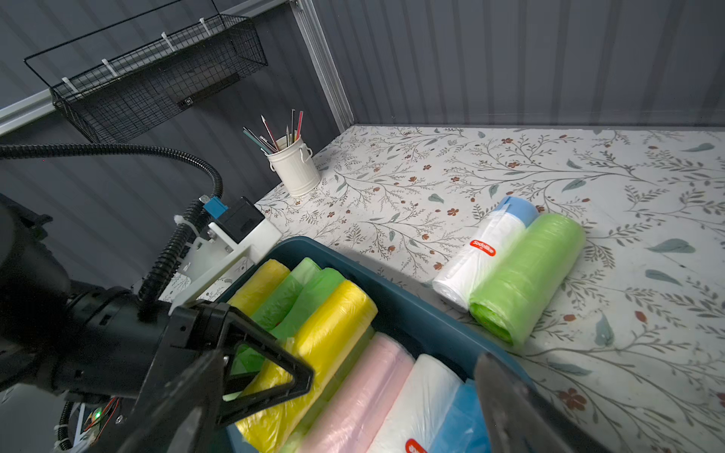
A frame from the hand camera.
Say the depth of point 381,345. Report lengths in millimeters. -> 242 millimeters
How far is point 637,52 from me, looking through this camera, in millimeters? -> 351 millimeters
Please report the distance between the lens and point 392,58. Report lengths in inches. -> 25.1 inches
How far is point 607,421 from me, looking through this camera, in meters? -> 0.188 meters
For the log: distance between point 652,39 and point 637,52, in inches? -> 0.7 inches
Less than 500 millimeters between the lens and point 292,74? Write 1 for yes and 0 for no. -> 0
